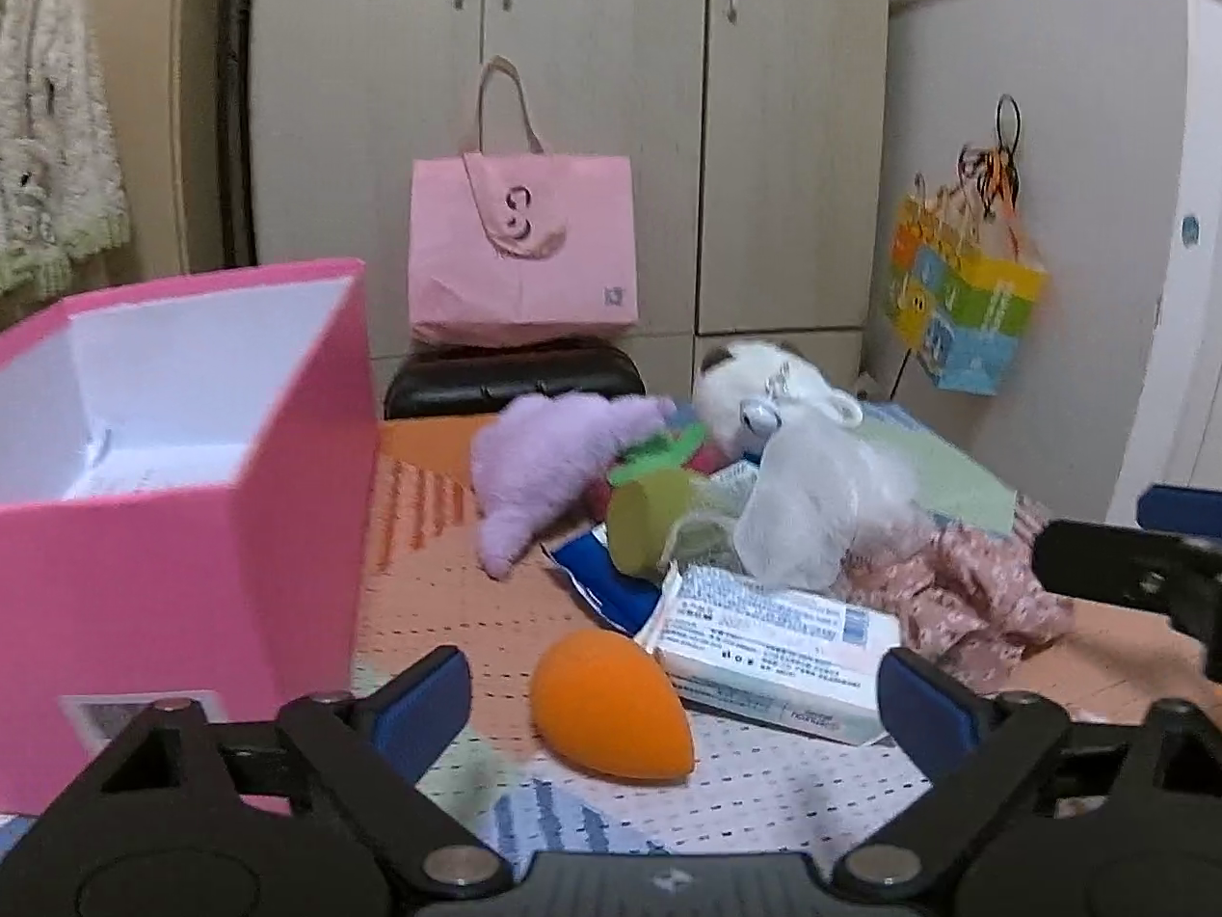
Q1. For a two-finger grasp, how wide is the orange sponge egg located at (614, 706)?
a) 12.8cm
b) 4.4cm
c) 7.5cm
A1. b) 4.4cm

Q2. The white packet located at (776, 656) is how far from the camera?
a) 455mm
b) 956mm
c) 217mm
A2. c) 217mm

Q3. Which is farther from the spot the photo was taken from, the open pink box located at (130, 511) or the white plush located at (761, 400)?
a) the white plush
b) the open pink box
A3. a) the white plush

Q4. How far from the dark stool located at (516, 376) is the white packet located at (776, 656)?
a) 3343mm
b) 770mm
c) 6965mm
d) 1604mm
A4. b) 770mm

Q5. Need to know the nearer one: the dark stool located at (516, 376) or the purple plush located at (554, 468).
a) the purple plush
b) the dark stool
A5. a) the purple plush

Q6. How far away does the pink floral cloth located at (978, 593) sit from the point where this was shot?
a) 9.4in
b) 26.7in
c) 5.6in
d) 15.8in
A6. a) 9.4in

